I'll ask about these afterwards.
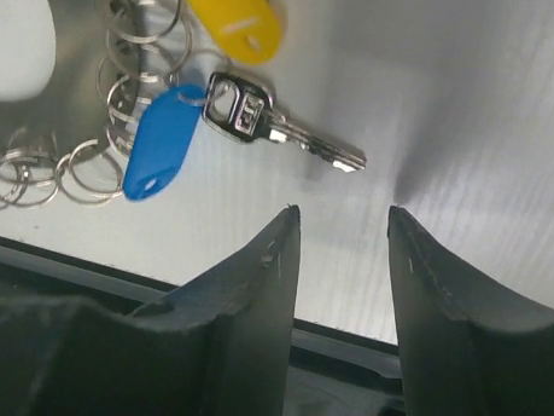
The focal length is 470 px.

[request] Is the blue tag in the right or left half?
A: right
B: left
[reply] B: left
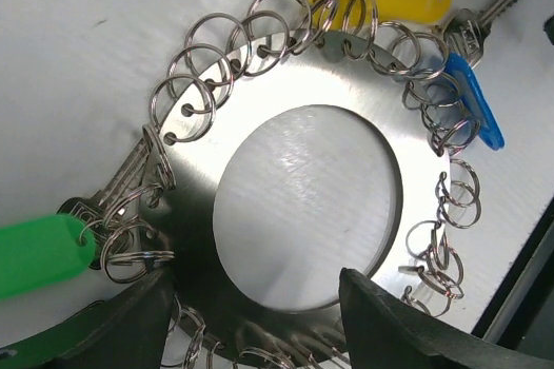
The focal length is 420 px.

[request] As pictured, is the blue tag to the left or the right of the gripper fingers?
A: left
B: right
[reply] B: right
